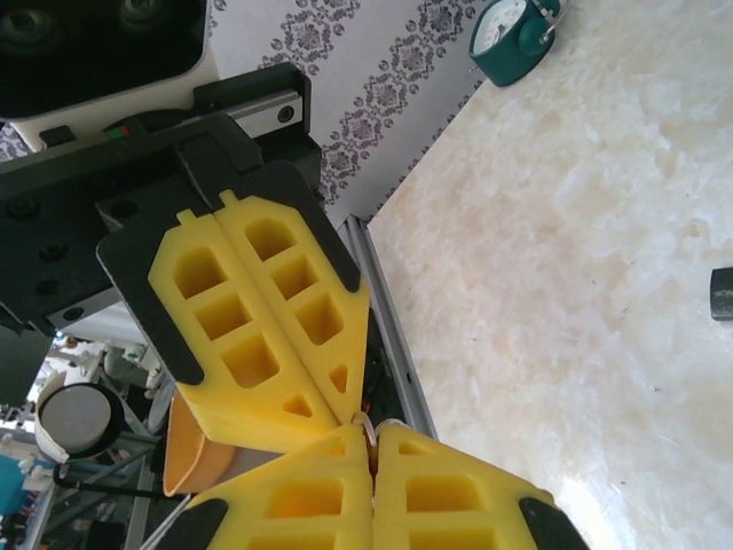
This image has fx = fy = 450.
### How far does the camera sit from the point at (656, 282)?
30.8 cm from the camera.

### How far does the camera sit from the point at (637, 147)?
36.1 cm from the camera.

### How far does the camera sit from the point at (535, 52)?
48.7 cm from the camera.

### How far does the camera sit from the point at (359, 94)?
63.9 cm from the camera.

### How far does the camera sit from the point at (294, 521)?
5.9 cm from the camera.

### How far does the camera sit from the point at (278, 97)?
13.8 cm from the camera.

